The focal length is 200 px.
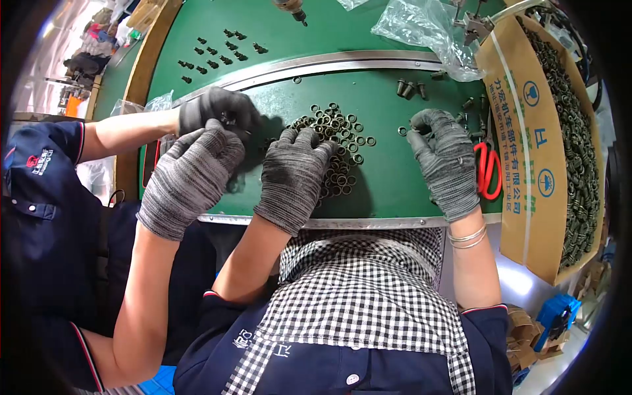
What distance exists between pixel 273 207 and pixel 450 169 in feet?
0.67

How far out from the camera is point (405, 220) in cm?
28.4

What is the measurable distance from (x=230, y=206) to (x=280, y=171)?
18.2 centimetres

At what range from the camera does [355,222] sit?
30.5 centimetres

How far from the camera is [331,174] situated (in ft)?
1.01

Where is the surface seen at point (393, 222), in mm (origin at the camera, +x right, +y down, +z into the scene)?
(122, 46, 289)

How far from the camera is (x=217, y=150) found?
0.570 ft

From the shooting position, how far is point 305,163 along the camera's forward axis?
9.02 inches

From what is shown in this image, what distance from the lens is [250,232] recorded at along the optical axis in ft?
0.79

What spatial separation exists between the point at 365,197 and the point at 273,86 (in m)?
0.26

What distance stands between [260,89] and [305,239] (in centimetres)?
32.1

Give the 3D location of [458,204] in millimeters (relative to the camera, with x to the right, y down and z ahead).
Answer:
(163, 14, 186)

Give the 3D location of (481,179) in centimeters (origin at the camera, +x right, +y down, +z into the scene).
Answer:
(26.6, -2.0, 23.8)

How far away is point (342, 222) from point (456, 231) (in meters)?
0.17

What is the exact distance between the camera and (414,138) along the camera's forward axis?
22.9 cm

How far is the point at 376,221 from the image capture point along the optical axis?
296mm

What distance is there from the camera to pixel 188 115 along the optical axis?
0.24 metres
